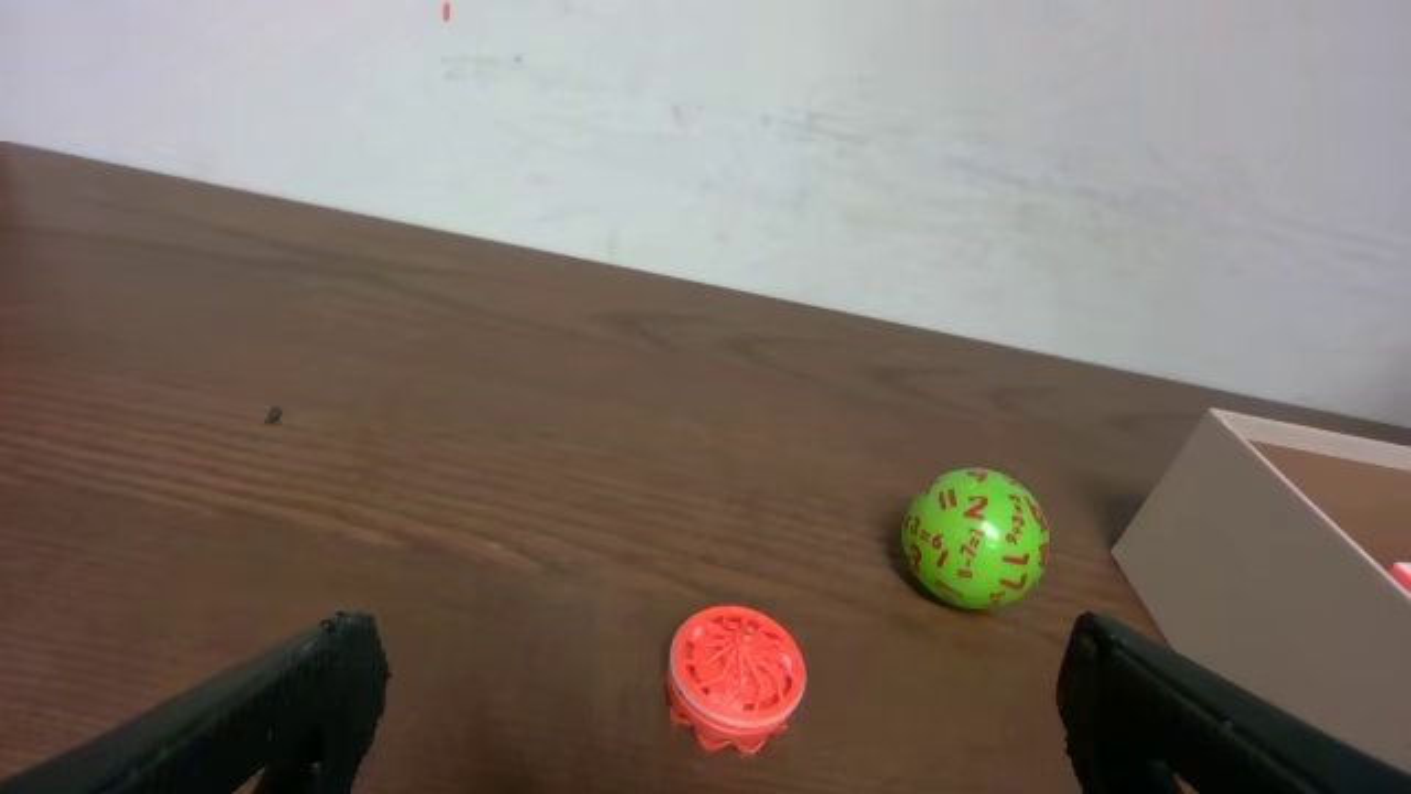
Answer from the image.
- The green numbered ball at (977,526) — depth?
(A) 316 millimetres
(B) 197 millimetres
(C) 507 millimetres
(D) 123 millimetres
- A
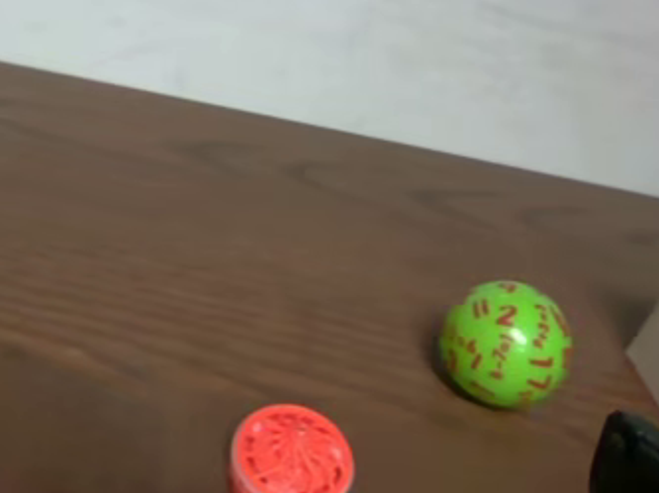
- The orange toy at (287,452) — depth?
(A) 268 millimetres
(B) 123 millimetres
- A
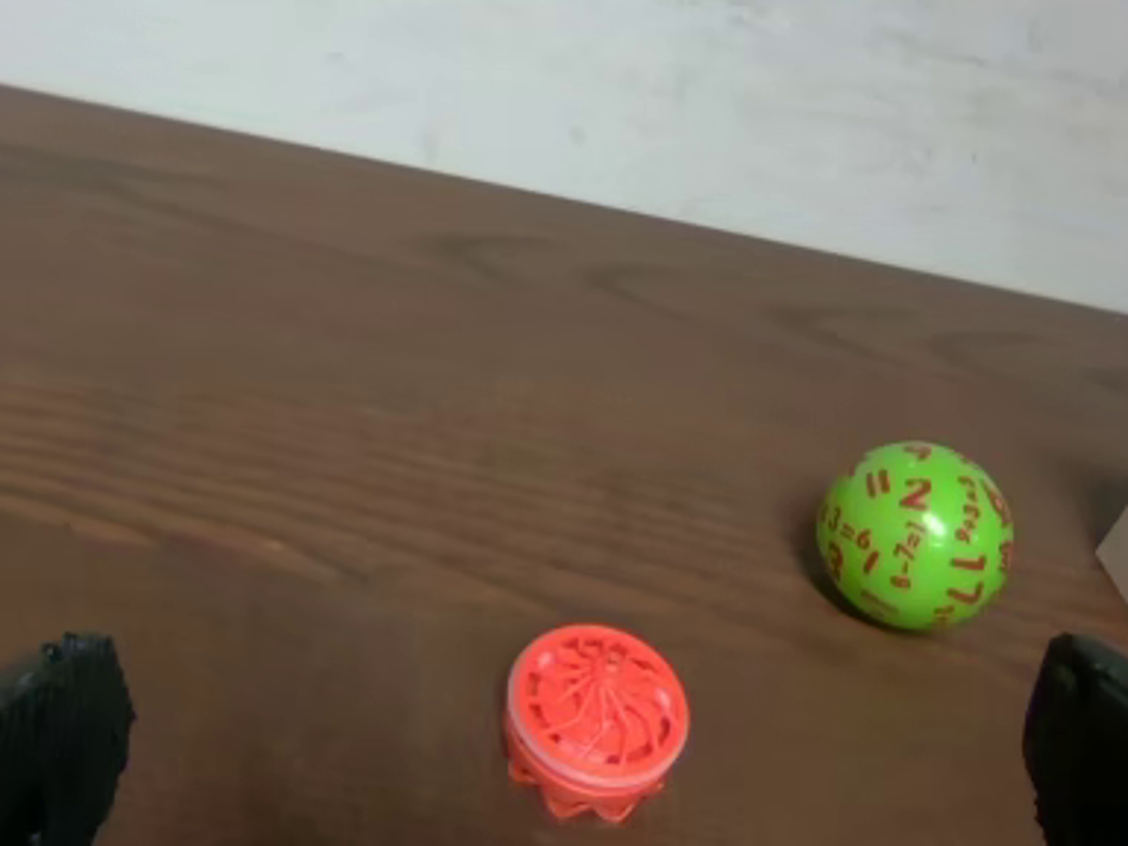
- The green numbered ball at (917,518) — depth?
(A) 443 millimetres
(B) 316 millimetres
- B
